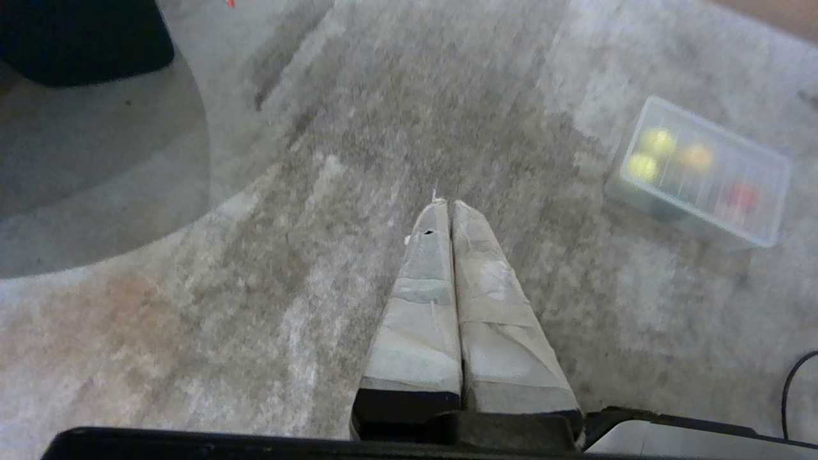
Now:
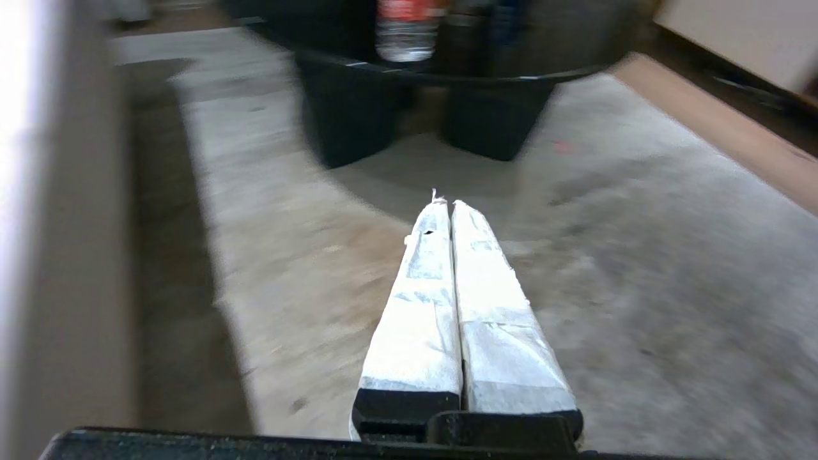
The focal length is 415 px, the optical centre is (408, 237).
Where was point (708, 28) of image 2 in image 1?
out of view
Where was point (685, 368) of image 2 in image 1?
[692, 272]
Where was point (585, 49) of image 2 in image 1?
out of view
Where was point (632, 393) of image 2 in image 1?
[626, 300]
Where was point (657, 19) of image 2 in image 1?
out of view
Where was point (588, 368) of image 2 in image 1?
[581, 272]
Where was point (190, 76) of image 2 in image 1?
out of view
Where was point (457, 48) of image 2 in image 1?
out of view
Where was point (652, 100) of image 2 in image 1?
out of view
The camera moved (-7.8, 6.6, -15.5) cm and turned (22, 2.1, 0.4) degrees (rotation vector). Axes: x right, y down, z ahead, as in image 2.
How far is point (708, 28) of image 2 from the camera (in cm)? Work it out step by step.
Match in image 1: out of view, so can't triangulate
Depth ≈ 163.8 cm
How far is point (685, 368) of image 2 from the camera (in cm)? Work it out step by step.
Match in image 1: (692, 272)
Lens distortion: small
With the camera's turn undone = (692, 272) rotated by (-22, -2.1, -0.4) degrees = (701, 441)
Parallax in y = 441 − 368 = 73 px
Pixels from centre = 441 − 237 = 204 px
Depth = (focal length × move down − pixels from centre × move ahead) ÷ parallax = (415 × 6.6 − 204 × (-15.5)) ÷ 73 = (2739 − (-3162)) ÷ 73 = 5901 ÷ 73 = 80.8 cm
